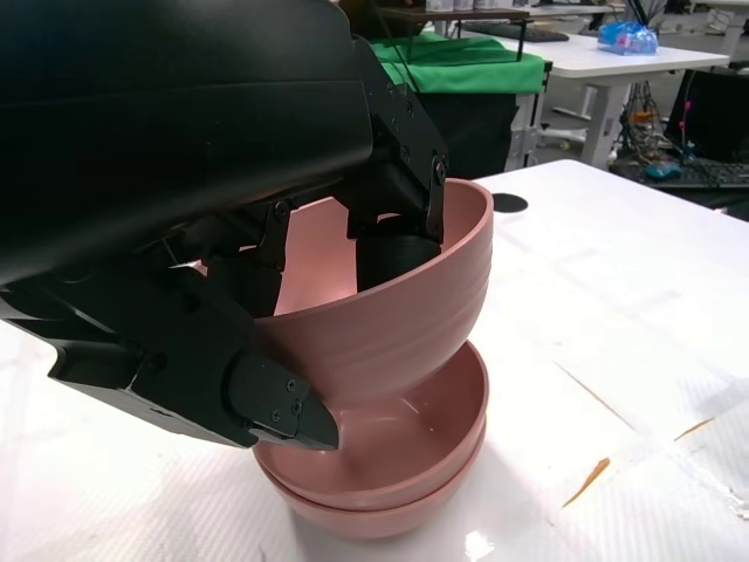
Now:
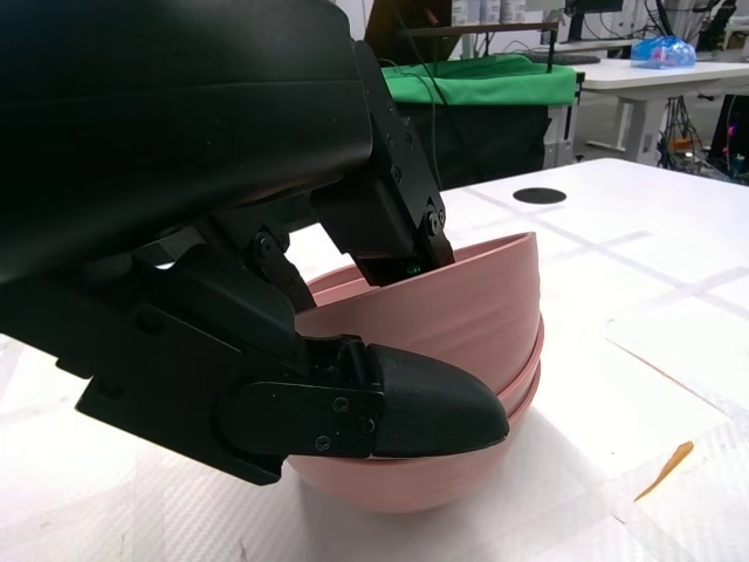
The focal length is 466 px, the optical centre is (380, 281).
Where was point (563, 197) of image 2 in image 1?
[525, 205]
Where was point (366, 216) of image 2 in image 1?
moved
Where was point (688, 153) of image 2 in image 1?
[648, 126]
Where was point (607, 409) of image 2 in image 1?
[549, 428]
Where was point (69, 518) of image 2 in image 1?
[112, 530]
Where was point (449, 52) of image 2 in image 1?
[423, 32]
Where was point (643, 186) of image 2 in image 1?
[596, 195]
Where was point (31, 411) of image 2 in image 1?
[55, 430]
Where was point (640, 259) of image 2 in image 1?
[587, 278]
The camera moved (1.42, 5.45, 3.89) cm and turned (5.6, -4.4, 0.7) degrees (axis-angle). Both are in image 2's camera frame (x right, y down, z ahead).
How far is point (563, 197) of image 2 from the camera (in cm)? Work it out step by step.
Match in image 1: (525, 205)
Lens distortion: small
Without the rotation = (525, 205) rotated by (-5.6, 4.4, -0.7) degrees = (563, 248)
Parallax in y = 248 - 197 = 51 px
Pixels from centre = 248 - 281 = -33 px
Depth = (focal length * move down - pixels from centre * move ahead) / parallax = (466 * 5.45 - (-33) * 3.89) / 51 = (2539.7 - (-128.37)) / 51 = 2668.07 / 51 = 52.3 cm
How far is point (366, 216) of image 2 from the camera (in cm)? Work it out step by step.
Match in image 1: it moved, so can't triangulate
Depth ~ 12.4 cm
